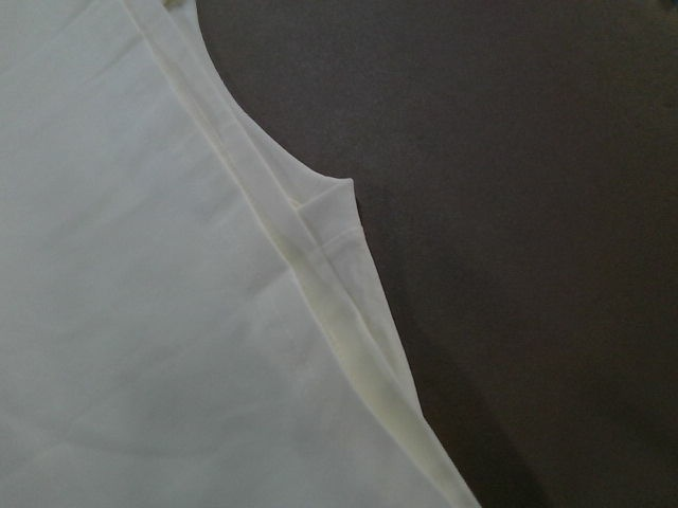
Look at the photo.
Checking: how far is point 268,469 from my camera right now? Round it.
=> I'd say 17 cm.
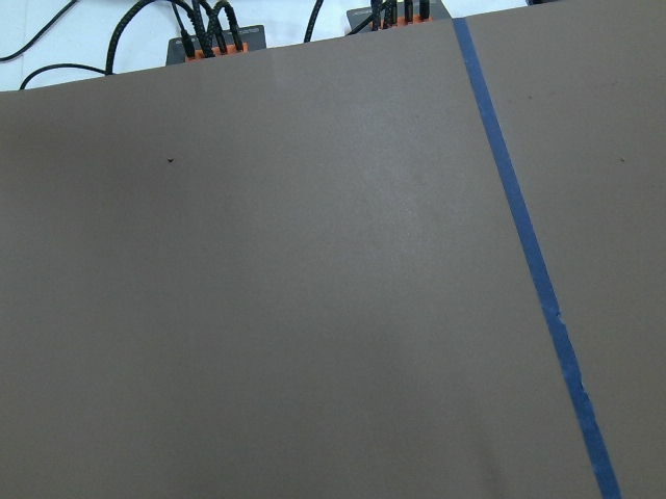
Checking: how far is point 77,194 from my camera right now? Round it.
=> I'd say 32 cm.
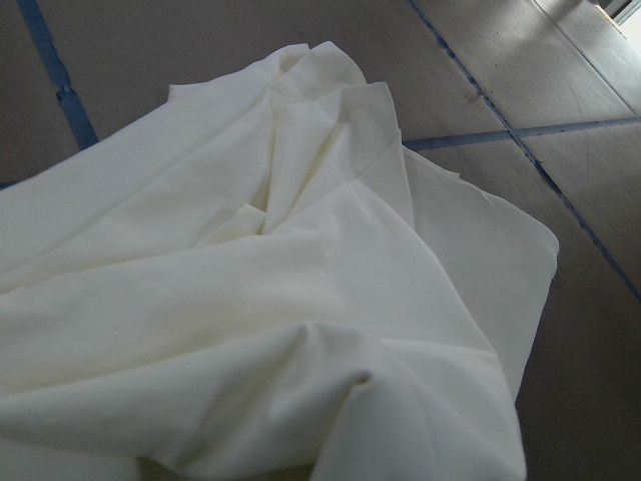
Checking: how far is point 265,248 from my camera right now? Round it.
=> I'd say 22 cm.
